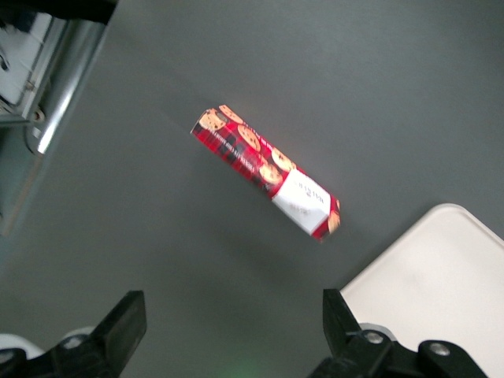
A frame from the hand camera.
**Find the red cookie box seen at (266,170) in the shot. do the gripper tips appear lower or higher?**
lower

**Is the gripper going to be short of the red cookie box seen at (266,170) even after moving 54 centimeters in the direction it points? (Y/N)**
N

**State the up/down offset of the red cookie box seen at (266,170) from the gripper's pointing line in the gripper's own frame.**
up: 3.9 centimeters

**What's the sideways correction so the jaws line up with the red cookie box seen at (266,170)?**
right: 3.1 centimeters

